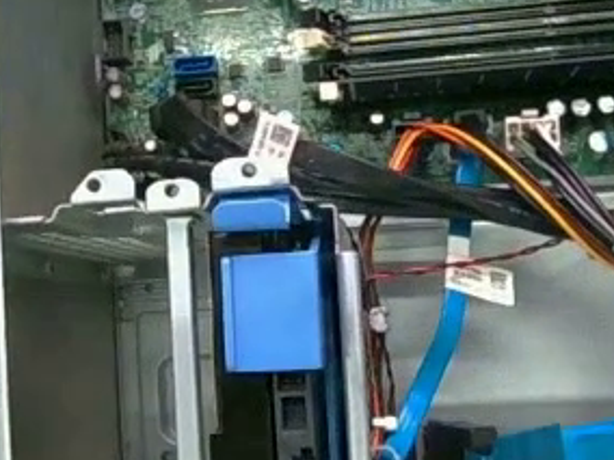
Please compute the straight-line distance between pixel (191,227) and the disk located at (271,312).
29 millimeters.

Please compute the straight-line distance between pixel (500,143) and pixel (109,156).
143 millimeters.

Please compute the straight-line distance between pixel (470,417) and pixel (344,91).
136 millimeters.

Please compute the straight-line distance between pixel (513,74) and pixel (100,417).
195 millimeters.

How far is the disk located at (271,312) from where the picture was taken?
190 millimeters.

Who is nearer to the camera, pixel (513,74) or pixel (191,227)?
Pixel (191,227).

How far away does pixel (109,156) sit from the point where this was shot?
320 millimeters.

